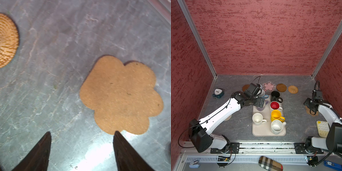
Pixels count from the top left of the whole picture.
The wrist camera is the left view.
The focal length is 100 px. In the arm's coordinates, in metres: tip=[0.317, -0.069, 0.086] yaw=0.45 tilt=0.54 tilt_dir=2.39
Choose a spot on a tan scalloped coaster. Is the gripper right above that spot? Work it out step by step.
Tan scalloped coaster: pixel (121, 96)
Going straight down, the gripper lands at: (90, 116)
Offset right in the image ≈ 0.051 m
Offset up in the image ≈ 0.035 m
Image right, in the arm's axes = (cos(yaw), sin(yaw)) = (cos(0.45), sin(0.45)) = (0.900, 0.435)
Image up, in the arm's axes = (-sin(yaw), cos(yaw)) = (-0.435, 0.900)
Move = offset right · image right + offset up · image up = 0.051 · (0.900, 0.435) + 0.035 · (-0.435, 0.900) = (0.031, 0.054) m
Goal = tip + move = (0.317, -0.069) + (0.031, 0.054) = (0.348, -0.015) m
Length of the move = √(0.031² + 0.054²) = 0.062 m
Lined up (within 0.02 m)? 0.062 ≥ 0.02, so no
